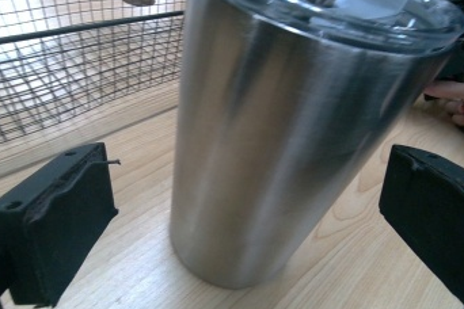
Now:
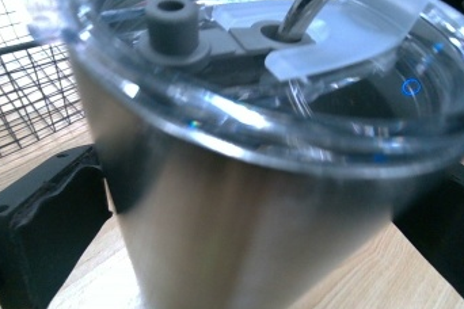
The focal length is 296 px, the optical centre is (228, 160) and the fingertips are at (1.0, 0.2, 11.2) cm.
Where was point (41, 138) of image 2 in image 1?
[46, 127]
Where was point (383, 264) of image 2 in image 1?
[377, 230]
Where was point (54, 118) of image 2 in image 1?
[60, 110]
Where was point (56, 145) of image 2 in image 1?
[60, 135]
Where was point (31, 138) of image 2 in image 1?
[36, 127]
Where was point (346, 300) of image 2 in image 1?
[347, 255]
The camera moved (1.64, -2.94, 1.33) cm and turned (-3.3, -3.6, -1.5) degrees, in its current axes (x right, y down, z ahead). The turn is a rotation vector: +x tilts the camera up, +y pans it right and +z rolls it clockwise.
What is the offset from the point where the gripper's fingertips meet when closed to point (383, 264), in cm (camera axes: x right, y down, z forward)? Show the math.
Match in image 1: (377, 230)
Lens distortion: small
With the camera's turn undone = (377, 230) rotated by (3.3, 3.6, 1.5) degrees = (397, 218)
Shift in y = 218 - 264 = -46 px
Pixels from centre = 218 - 160 = 58 px
Depth = (focal length * move down - pixels from centre * move ahead) / shift = (296 * (-2.94) - 58 * 1.33) / (-46) = (-870.24 - 77.14) / (-46) = -947.38 / (-46) = 20.6 cm
Right of the camera ≈ 10.9 cm
Down from the camera ≈ 7.4 cm
Offset = (right, down, depth) - fingertips = (10.9, 7.4, 20.6) - (1.0, 0.2, 11.2) = (9.9, 7.2, 9.4) cm
Between the fingers? no
